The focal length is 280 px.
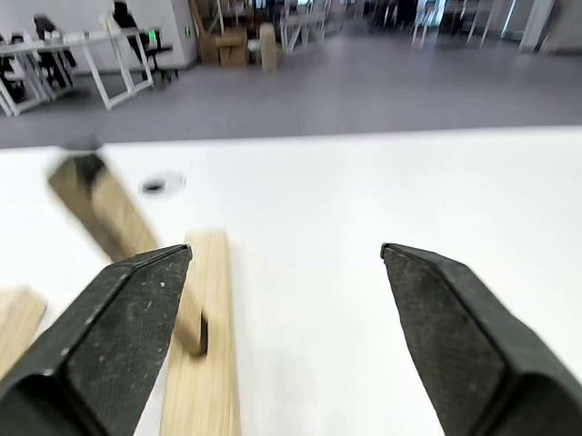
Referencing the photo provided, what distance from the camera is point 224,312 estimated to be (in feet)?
0.634

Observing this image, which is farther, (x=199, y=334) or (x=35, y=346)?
(x=199, y=334)

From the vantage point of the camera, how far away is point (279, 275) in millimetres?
233

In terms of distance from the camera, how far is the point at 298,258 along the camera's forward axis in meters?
0.248

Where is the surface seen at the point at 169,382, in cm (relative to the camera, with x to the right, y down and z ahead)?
(-6.8, 8.4, 15.7)

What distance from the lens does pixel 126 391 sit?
63 millimetres

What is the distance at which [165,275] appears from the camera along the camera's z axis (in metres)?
0.083

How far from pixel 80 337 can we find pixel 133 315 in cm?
1.4

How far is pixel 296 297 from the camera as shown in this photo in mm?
216

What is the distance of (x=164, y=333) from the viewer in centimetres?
8.0

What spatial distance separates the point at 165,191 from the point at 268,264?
0.615 ft

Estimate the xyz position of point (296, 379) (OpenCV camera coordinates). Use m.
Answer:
(0.005, 0.089, 0.169)

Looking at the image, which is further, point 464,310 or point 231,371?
point 231,371

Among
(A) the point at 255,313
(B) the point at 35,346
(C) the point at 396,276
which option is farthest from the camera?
(A) the point at 255,313

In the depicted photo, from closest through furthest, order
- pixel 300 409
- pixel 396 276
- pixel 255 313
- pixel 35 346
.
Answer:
pixel 35 346 → pixel 396 276 → pixel 300 409 → pixel 255 313

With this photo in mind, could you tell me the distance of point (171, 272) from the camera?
8.7cm

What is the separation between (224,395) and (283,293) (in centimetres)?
8.5

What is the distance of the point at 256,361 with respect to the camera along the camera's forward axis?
178 mm

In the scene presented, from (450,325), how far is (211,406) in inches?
5.34

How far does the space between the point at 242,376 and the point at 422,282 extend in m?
0.139

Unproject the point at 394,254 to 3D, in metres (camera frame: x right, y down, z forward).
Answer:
(0.036, 0.007, 0.094)

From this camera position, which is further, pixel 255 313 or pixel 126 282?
pixel 255 313
